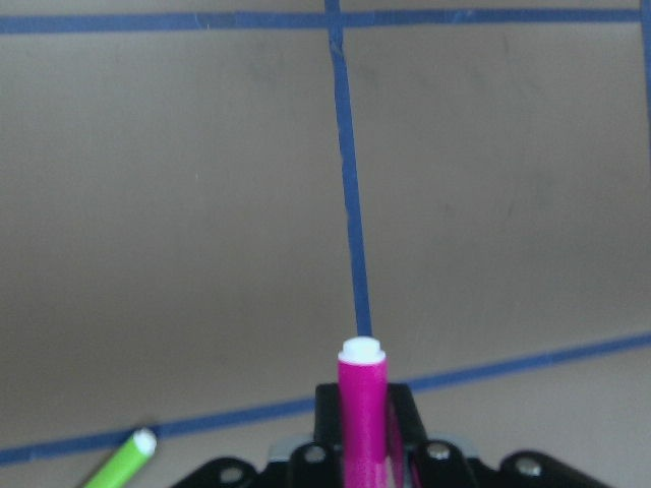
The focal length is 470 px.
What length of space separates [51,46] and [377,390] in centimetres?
26.5

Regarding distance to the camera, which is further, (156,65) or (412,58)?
(412,58)

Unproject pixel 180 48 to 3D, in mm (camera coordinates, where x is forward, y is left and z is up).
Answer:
(282, 88, 117)

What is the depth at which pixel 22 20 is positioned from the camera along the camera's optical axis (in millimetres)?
264

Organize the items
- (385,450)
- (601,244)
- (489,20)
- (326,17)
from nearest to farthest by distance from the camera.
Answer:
(385,450)
(326,17)
(489,20)
(601,244)

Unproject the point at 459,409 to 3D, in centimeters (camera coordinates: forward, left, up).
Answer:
(32.6, -9.1, -11.4)

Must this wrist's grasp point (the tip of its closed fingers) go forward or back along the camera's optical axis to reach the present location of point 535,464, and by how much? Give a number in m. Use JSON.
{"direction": "back", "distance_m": 0.054}

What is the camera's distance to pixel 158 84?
0.28 metres

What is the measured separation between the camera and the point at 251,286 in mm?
295

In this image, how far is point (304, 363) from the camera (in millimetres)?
303

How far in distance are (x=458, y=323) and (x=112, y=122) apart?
25.3 centimetres

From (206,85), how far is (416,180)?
0.14 meters

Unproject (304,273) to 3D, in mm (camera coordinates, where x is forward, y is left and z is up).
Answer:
(301, 15, -19)

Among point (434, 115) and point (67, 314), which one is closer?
point (67, 314)

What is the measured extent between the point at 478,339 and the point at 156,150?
0.24m

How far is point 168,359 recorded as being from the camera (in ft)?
0.94

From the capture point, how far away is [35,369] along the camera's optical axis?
27.1cm

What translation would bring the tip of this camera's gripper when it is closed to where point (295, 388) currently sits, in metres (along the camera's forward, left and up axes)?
(0.142, 0.032, -0.035)

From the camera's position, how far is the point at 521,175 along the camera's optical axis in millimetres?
330

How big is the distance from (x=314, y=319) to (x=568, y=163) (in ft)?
0.69

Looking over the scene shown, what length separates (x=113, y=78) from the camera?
0.28m

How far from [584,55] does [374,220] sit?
0.644 ft

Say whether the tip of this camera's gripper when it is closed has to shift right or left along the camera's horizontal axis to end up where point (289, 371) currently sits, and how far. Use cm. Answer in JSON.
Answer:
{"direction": "left", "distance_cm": 3.6}

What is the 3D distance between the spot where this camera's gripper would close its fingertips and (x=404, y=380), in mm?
165

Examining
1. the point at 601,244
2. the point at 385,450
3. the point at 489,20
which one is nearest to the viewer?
the point at 385,450

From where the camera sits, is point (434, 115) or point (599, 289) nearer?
point (434, 115)

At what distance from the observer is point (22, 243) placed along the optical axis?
0.27 m
